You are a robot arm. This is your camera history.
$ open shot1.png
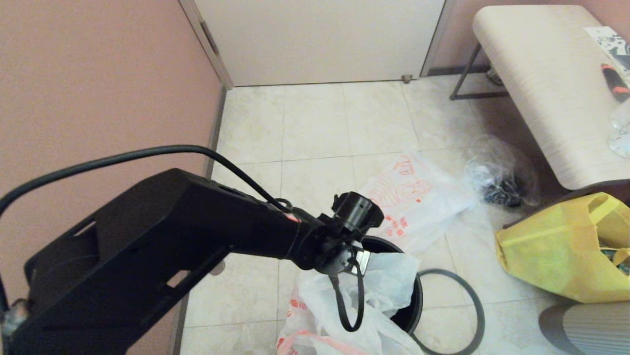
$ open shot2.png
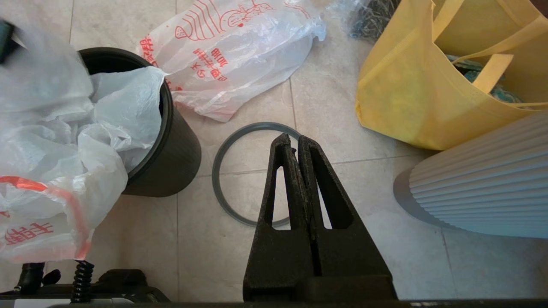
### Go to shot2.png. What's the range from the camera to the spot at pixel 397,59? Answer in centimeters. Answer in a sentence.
The picture puts the spot at pixel 397,59 at a depth of 51.2 centimetres.

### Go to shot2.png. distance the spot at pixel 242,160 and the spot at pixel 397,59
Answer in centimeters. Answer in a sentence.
A straight line from the spot at pixel 242,160 to the spot at pixel 397,59 would be 40.0 centimetres long.

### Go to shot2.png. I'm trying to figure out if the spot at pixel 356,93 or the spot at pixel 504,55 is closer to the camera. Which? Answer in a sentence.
Comparing the spot at pixel 356,93 with the spot at pixel 504,55, the nearer to the camera is the spot at pixel 504,55.

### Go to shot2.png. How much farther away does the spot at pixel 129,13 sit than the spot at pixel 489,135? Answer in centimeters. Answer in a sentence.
The distance from the camera to the spot at pixel 129,13 minus the distance to the spot at pixel 489,135 comes out to 41.9 centimetres.

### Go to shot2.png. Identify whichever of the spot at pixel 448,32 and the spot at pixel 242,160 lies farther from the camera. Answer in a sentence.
Of the two, the spot at pixel 448,32 and the spot at pixel 242,160, the farther is the spot at pixel 242,160.

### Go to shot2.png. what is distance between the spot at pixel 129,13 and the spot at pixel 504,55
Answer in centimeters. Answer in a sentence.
The distance of the spot at pixel 129,13 from the spot at pixel 504,55 is about 90.5 centimetres.

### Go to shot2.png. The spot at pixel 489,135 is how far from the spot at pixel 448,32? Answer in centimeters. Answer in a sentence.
A straight line from the spot at pixel 448,32 to the spot at pixel 489,135 would be 18.3 centimetres long.

